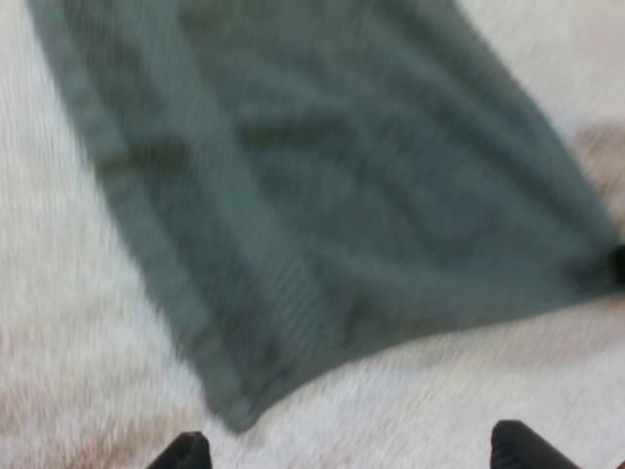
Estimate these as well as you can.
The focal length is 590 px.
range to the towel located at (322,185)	31.1 centimetres
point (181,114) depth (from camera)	28.0 centimetres
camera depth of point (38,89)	25.4 centimetres
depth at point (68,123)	25.7 centimetres
